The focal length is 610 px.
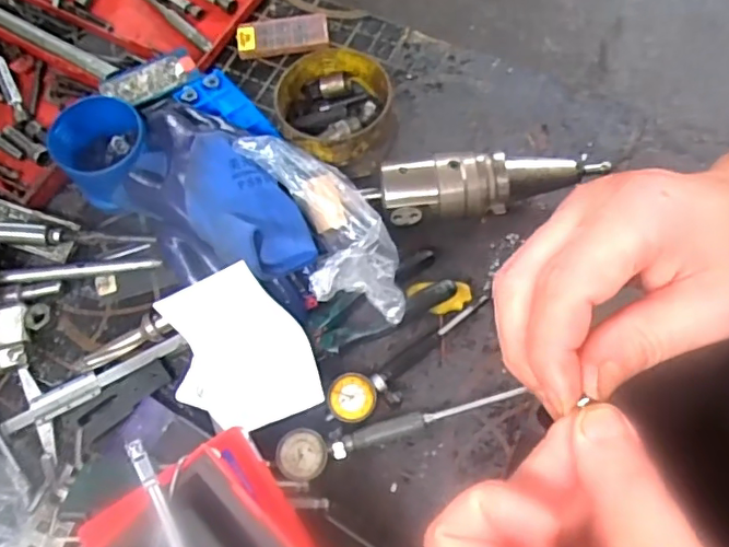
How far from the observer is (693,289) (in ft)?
0.748

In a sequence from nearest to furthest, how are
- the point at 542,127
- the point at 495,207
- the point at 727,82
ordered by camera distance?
the point at 495,207, the point at 542,127, the point at 727,82

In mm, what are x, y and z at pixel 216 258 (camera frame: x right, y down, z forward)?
(-120, -12, 498)

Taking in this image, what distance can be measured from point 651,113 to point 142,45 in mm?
1184

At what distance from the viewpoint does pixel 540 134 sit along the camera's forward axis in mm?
608

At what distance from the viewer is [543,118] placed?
0.618 meters

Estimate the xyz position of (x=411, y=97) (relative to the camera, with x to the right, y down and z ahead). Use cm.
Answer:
(4.8, -18.1, 63.0)

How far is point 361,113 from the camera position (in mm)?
606

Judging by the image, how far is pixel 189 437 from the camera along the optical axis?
496 mm

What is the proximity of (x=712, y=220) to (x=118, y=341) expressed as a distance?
0.480 metres

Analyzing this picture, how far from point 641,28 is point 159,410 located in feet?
4.696

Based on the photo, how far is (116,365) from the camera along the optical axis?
542mm

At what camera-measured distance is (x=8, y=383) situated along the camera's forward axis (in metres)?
0.548

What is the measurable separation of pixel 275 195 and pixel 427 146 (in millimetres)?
180

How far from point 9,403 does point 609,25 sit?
147.1 centimetres

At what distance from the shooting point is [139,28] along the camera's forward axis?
67.3 cm

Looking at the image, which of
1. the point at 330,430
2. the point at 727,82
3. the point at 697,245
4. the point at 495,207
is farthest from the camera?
the point at 727,82

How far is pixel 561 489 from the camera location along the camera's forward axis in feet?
0.718

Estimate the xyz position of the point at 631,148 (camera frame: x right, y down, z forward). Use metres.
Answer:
(0.263, -0.123, 0.602)

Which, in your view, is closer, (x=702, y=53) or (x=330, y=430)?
(x=330, y=430)

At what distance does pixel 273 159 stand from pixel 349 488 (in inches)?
11.28

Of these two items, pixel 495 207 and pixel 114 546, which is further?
pixel 495 207

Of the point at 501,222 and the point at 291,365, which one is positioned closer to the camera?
the point at 291,365
